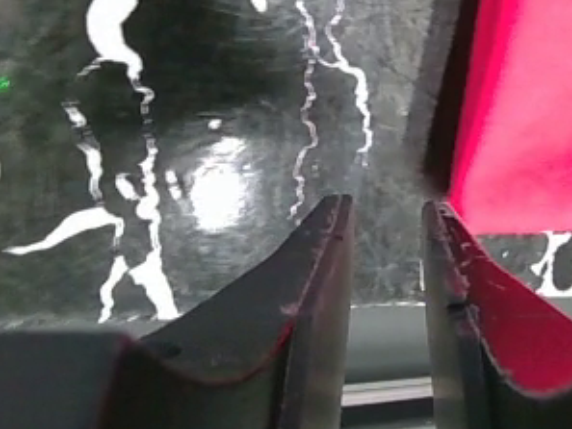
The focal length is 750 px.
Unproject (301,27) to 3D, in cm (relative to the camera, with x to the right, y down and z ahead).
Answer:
(0.3, -4.2, 16.9)

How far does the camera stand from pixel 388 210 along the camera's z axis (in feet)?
0.646

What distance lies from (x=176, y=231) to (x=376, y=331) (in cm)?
6.5

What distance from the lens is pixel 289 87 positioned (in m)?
0.175

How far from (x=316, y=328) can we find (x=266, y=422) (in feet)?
0.101

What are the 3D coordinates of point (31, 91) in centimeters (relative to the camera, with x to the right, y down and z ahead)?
(-5.2, -2.6, 16.3)

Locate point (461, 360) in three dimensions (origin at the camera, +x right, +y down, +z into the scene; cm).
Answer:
(1.9, 1.6, 8.3)

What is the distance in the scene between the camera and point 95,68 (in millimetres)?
164

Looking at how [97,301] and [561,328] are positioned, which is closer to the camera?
[561,328]

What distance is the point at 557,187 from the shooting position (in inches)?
7.58

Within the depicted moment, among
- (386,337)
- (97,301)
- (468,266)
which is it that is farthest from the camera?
(386,337)

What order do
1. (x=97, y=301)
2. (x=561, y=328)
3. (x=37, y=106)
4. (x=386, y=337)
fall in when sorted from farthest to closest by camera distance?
1. (x=386, y=337)
2. (x=97, y=301)
3. (x=37, y=106)
4. (x=561, y=328)

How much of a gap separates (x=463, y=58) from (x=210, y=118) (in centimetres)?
6.4

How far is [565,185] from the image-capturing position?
0.193 m

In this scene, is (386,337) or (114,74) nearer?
(114,74)

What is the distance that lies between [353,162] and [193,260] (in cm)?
4.6

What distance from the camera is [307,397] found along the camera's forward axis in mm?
91

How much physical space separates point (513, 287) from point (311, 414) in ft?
0.099

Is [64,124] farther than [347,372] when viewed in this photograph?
No

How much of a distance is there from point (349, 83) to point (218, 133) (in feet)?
0.108

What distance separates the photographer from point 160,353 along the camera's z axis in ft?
0.258

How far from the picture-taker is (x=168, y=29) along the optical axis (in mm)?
163

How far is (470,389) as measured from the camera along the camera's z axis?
7.7 cm
